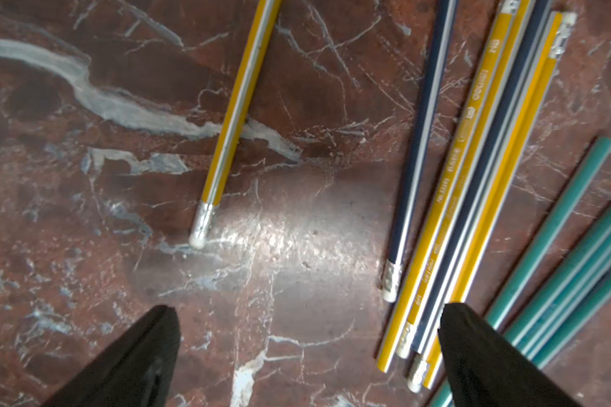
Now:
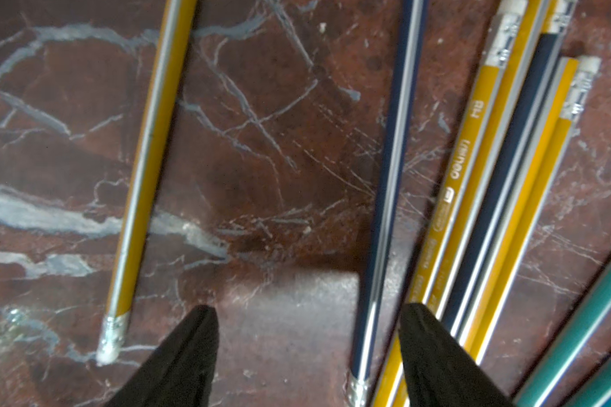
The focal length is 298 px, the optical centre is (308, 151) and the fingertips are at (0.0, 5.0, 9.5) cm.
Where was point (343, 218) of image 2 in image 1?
[390, 132]
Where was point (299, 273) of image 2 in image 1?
[354, 177]
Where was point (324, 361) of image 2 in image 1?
[367, 253]
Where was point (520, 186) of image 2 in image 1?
[519, 109]
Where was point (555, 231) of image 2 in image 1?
[538, 149]
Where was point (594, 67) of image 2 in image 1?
[572, 20]
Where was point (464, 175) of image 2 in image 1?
[482, 97]
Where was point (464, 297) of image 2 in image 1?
[476, 198]
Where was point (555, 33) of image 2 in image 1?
out of view
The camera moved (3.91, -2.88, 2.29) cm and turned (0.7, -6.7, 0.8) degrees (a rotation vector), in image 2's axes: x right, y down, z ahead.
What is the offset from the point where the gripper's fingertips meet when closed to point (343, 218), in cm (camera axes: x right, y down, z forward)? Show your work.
Match in image 1: (390, 132)
Lens distortion: small
Corrected for the turn = (390, 132) rotated by (-0.7, 6.7, -0.8) degrees = (429, 134)
Shift in x = 429 - 343 = 86 px
Pixels from centre = 429 - 308 = 121 px
Depth = (focal length * move right - pixels from centre * move ahead) / shift = (298 * 3.91 - 121 * 2.29) / 86 = (1165.18 - 277.09) / 86 = 888.09 / 86 = 10.3 cm
Right of the camera = (x - centre x) * depth / focal length = (343 - 308) * 10.3 / 298 = 1.2 cm
Down from the camera = (y - centre y) * depth / focal length = (218 - 151) * 10.3 / 298 = 2.3 cm
From the fingertips = (right, down, depth) - fingertips = (1.2, 2.3, 10.3) - (0.0, 5.0, 9.5) = (1.2, -2.7, 0.8) cm
Between the fingers? no
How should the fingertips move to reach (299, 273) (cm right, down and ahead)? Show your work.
Match in image 1: (354, 177)
Lens distortion: small
Corrected for the turn = (354, 177) rotated by (-0.7, 6.7, -0.8) degrees = (391, 180)
Shift in y = 180 - 273 = -93 px
Pixels from centre = 180 - 151 = 29 px
Depth = (focal length * move down - pixels from centre * move ahead) / shift = (298 * (-2.88) - 29 * 2.29) / (-93) = (-858.24 - 66.41) / (-93) = -924.65 / (-93) = 9.9 cm
Right of the camera: about -0.3 cm
Down from the camera: about 3.8 cm
From the fingertips = (right, down, depth) - fingertips = (-0.3, 3.8, 9.9) - (0.0, 5.0, 9.5) = (-0.3, -1.2, 0.4) cm
Between the fingers? maybe
